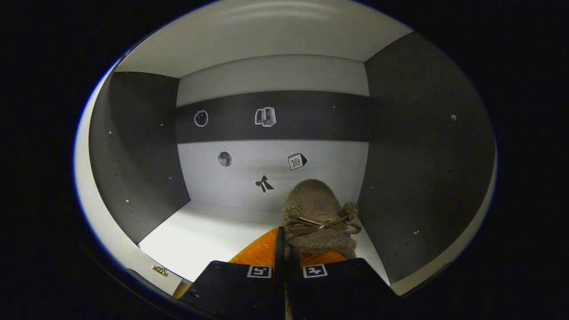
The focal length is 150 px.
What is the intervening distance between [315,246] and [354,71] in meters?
0.377

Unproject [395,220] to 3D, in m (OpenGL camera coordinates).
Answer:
(0.172, -0.100, -0.155)

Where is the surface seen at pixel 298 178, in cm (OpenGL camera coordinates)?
(3.1, -3.9, -32.4)

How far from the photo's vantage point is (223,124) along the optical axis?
0.984 feet

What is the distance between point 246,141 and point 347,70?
30.8cm

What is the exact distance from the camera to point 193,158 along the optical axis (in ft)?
1.083

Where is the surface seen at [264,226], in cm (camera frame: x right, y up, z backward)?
(-4.9, -16.3, -29.5)

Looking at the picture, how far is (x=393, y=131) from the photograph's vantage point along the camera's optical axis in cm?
18.2

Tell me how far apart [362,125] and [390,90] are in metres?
0.123

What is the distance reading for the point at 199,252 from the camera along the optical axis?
7.20 inches

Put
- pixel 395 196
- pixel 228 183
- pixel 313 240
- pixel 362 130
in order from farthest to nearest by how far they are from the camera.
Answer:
pixel 228 183 → pixel 362 130 → pixel 395 196 → pixel 313 240

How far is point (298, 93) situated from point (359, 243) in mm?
376

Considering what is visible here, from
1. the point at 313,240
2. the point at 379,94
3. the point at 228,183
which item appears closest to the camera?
the point at 313,240

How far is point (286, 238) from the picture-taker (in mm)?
107

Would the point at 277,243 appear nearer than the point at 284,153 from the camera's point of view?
Yes

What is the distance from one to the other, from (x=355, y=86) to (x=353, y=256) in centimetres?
34.7

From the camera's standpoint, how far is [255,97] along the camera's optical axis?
10.94 inches

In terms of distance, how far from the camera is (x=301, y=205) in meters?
0.152

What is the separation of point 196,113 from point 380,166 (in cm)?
44.6

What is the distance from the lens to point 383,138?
0.218m

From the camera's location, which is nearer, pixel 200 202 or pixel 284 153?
pixel 284 153

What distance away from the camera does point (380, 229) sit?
0.191 metres

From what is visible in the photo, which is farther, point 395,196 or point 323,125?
point 323,125
